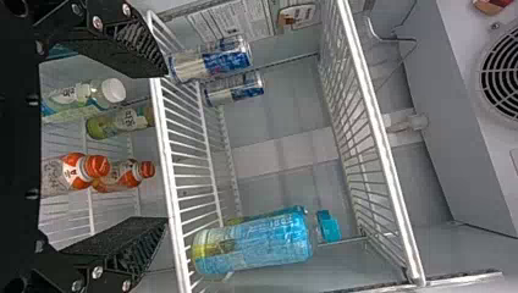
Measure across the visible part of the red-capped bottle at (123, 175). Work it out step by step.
Real size: about 6.5 cm
Endpoints: (120, 161), (126, 189)
Apparent size = sqrt((126 - 120)^2 + (189 - 161)^2) = 29 px
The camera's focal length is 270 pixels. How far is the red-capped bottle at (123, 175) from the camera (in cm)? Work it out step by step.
Depth = focal length * real size / apparent size = 270 * 6.5 / 29 = 60.5 cm
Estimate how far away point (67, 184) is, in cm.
42.7
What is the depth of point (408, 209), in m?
0.617
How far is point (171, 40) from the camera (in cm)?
48.1
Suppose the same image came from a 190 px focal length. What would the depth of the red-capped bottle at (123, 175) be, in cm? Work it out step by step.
Depth = focal length * real size / apparent size = 190 * 6.5 / 29 = 42.6 cm
